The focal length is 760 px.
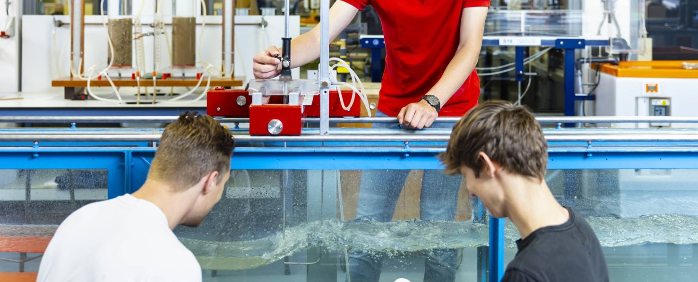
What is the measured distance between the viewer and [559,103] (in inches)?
196

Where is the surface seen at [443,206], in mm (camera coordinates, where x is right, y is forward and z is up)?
(199, 1582, -137)

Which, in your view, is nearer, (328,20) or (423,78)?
(328,20)

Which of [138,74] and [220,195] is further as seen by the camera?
[138,74]

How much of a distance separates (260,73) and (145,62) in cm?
212

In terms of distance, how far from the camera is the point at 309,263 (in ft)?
5.23

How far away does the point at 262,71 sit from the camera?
1701 millimetres

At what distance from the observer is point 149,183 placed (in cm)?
117

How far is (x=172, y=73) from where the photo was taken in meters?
3.63

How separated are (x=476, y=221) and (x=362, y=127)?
46 cm

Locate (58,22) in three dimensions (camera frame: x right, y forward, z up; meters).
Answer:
(-1.51, 3.96, 0.62)

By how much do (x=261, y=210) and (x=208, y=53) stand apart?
2.51 m

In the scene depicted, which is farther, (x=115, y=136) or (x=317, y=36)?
(x=317, y=36)

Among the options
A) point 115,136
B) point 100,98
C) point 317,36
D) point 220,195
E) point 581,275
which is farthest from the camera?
point 100,98

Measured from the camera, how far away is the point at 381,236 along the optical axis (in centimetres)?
159

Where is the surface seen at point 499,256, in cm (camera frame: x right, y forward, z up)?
(31, 154, -24)

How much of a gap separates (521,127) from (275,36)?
10.0 feet

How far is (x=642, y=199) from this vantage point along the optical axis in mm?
1567

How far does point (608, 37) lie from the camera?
404cm

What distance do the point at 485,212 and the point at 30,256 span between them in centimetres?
94

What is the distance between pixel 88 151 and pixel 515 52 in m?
3.51

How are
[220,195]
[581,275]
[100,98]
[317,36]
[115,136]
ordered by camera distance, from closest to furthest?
1. [581,275]
2. [220,195]
3. [115,136]
4. [317,36]
5. [100,98]

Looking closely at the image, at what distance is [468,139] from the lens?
3.58 ft
